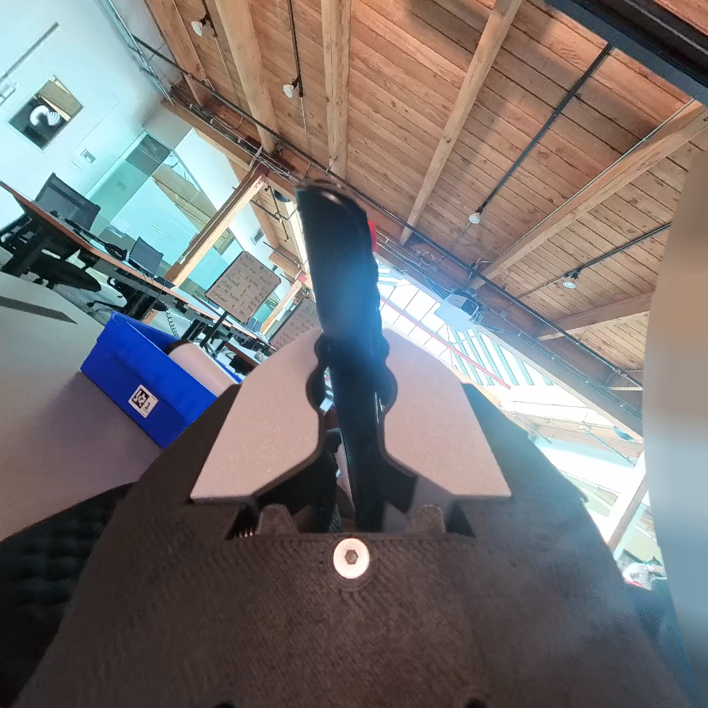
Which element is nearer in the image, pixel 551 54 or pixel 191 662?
pixel 191 662

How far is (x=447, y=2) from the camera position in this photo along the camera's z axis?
2020 mm

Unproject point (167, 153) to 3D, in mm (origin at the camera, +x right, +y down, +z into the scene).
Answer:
(-2955, -3171, 4709)

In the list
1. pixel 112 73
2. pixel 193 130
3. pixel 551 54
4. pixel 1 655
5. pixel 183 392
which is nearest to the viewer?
pixel 1 655

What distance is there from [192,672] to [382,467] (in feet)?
0.151

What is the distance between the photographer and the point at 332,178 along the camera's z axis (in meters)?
4.133

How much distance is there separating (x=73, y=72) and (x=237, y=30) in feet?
7.620

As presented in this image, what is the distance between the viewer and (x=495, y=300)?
178.73 inches

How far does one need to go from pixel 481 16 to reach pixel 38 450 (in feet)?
10.148

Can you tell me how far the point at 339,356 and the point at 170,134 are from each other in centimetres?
636.9

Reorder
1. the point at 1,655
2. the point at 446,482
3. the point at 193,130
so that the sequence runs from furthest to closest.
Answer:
the point at 193,130 → the point at 1,655 → the point at 446,482

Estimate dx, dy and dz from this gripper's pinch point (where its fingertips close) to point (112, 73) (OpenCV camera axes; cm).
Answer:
(-319.8, -370.7, 379.4)

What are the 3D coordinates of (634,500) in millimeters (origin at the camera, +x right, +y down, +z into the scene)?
(3882, 2026, 4106)

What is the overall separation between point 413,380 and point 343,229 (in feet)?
0.165

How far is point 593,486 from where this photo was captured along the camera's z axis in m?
4.914

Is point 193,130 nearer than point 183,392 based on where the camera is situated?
No

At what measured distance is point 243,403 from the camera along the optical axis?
86 mm

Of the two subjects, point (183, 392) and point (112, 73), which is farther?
point (112, 73)

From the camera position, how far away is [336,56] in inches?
102.95

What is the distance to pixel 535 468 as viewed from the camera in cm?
6.8

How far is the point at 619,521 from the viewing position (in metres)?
4.119

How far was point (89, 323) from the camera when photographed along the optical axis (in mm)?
682

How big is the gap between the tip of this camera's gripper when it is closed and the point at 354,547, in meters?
0.102

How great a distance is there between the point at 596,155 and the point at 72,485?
3.297 meters

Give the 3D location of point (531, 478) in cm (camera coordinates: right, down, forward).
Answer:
(3.9, 2.8, 6.6)

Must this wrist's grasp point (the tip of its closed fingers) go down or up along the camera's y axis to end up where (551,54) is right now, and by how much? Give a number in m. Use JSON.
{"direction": "up", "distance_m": 1.930}

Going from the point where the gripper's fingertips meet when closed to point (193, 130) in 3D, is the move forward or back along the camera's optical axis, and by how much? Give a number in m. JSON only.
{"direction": "forward", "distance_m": 4.579}
